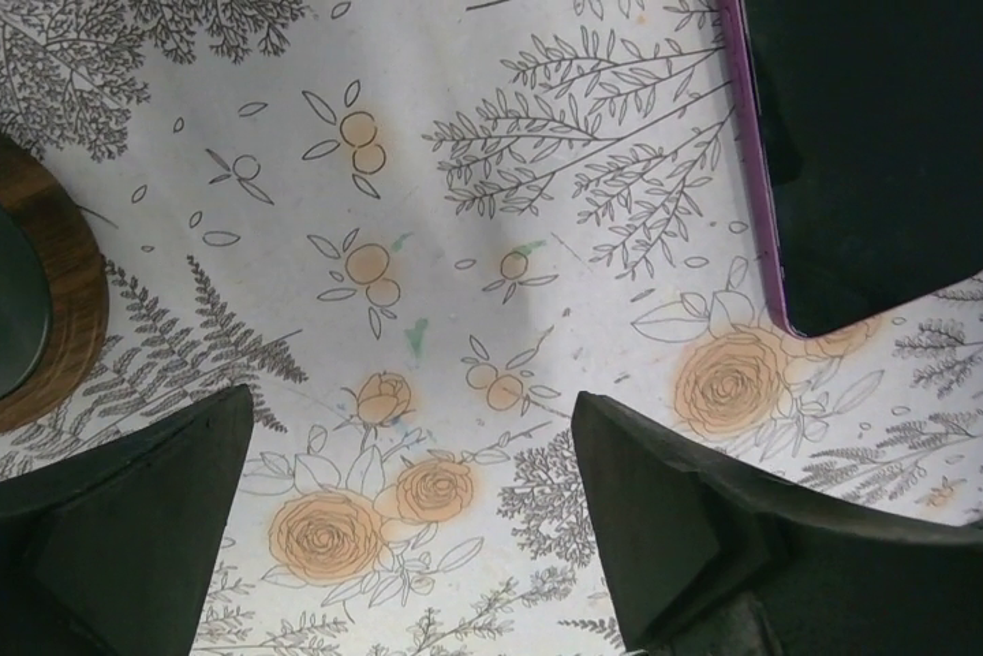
Estimate how much forward motion is left before the fingertips draw level with the phone @ <862, 78>. [meters]
Answer: 0.070 meters.
How far apart sideways are the gripper tips and the phone @ <862, 78>, and in what direction, in meters?
Answer: 0.121 meters to the right.
